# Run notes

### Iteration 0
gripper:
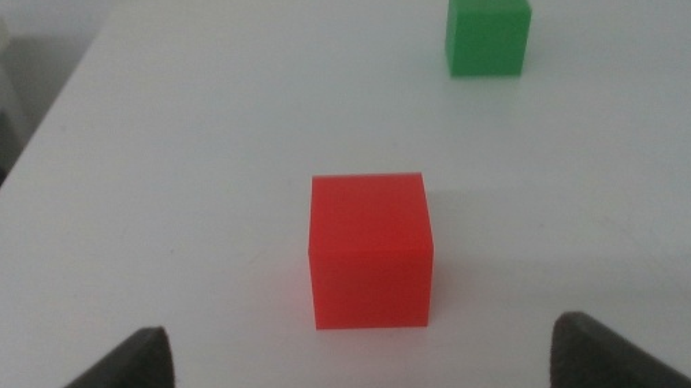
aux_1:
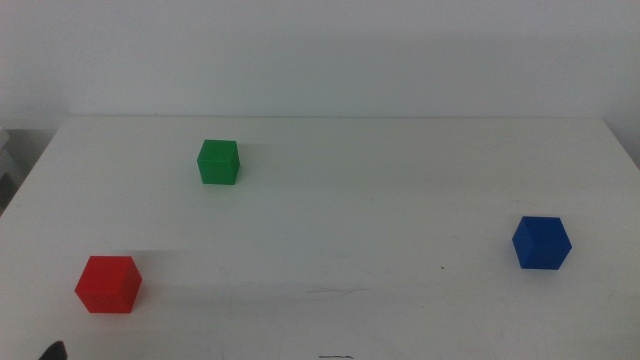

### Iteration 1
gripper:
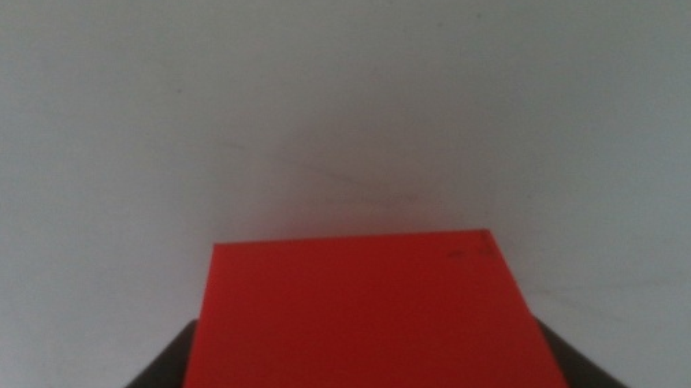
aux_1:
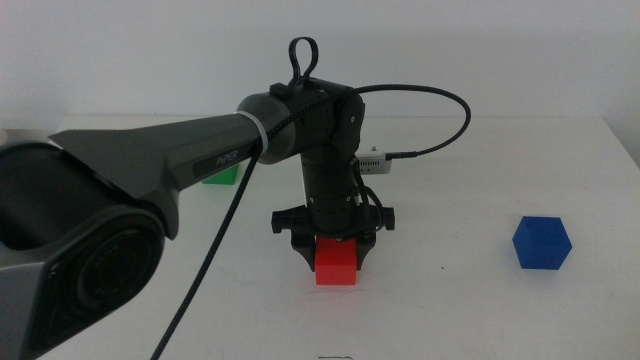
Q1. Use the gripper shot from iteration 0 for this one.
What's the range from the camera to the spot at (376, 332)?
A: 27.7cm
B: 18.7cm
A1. A: 27.7cm


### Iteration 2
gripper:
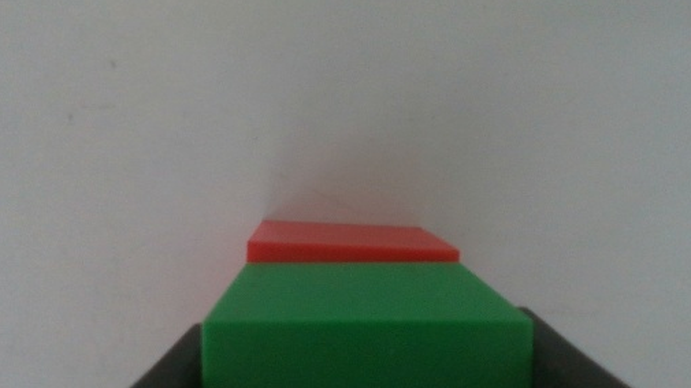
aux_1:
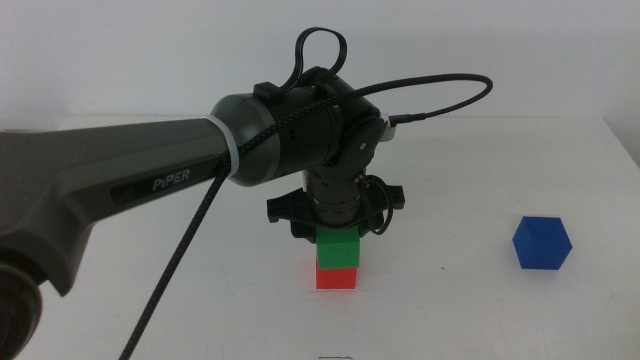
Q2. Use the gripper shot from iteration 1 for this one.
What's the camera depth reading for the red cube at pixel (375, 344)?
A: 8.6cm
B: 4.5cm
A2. A: 8.6cm

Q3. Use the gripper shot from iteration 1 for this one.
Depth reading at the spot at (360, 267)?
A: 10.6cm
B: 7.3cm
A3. A: 10.6cm

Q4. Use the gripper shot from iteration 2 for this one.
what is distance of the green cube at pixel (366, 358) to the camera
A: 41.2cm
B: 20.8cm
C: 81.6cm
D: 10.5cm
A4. D: 10.5cm

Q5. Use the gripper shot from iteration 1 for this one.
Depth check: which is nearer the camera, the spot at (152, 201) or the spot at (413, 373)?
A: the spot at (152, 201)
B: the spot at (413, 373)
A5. B: the spot at (413, 373)

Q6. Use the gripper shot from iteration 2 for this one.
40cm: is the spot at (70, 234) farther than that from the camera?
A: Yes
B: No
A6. B: No

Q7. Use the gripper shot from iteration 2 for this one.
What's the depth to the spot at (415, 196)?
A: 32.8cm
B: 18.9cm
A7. B: 18.9cm

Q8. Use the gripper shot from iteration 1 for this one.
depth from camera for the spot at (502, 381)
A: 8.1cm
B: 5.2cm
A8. A: 8.1cm

